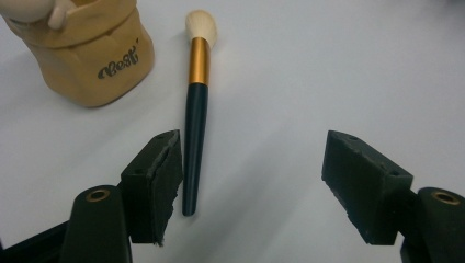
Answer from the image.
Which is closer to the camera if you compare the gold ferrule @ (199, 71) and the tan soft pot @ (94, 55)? the tan soft pot
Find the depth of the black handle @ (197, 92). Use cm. about 18.6 cm
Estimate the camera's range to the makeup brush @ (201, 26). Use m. about 0.212 m
